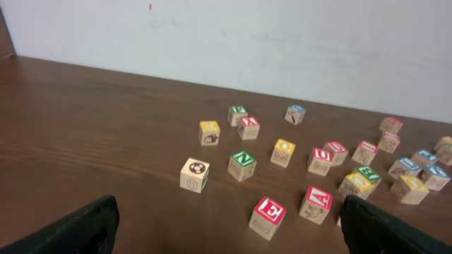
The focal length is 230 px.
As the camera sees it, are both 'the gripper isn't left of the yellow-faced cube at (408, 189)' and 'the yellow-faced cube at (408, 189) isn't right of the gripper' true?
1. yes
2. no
2.
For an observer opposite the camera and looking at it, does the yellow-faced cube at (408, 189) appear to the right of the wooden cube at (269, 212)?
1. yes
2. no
2.
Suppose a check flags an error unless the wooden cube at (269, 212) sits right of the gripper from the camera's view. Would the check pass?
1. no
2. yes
2.
